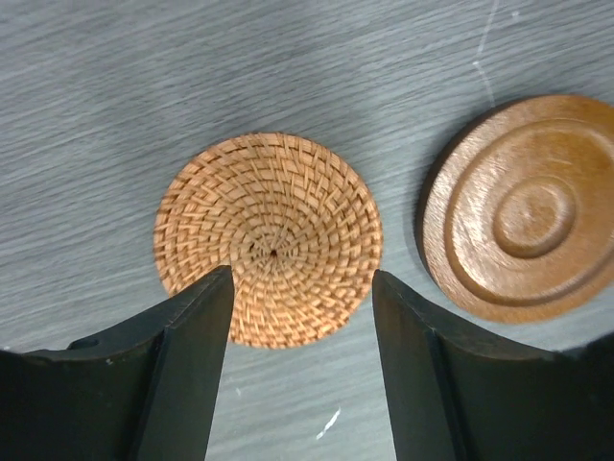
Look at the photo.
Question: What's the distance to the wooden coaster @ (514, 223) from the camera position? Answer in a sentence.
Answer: The depth is 177 millimeters.

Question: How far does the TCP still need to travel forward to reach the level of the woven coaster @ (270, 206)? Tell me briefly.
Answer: 35 millimeters more.

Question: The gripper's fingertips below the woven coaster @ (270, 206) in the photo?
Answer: Yes.

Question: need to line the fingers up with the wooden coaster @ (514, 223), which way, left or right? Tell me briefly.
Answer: Right, I think.

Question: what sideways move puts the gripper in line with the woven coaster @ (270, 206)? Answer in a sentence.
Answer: My estimate is 15 millimeters left.

